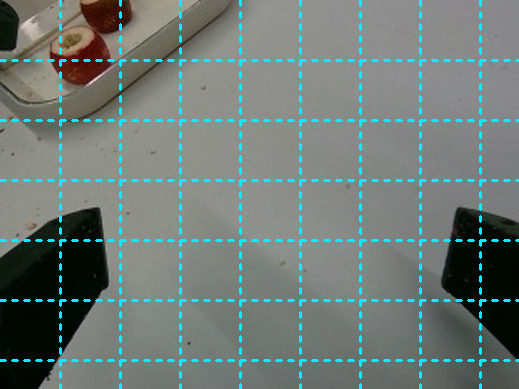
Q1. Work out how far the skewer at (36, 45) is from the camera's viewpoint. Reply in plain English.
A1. About 8.8 inches.

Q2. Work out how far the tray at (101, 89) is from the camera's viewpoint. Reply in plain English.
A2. Somewhere near 6.7 inches.

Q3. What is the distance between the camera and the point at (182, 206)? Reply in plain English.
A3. I'd estimate 5.5 inches.

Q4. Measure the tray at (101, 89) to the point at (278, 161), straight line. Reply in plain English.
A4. Somewhere around 3.9 inches.

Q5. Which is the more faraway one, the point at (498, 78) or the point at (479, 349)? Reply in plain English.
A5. The point at (498, 78) is farther.

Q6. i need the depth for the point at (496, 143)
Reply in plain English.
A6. That's 5.3 inches.

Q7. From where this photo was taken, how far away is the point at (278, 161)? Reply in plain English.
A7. 5.7 inches, roughly.

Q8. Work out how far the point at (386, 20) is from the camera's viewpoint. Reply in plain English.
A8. The point at (386, 20) sits about 7.3 inches away.

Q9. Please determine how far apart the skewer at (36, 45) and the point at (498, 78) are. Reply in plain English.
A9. Somewhere around 10.4 inches.

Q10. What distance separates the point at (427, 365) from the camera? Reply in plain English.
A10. The point at (427, 365) sits about 3.9 inches away.

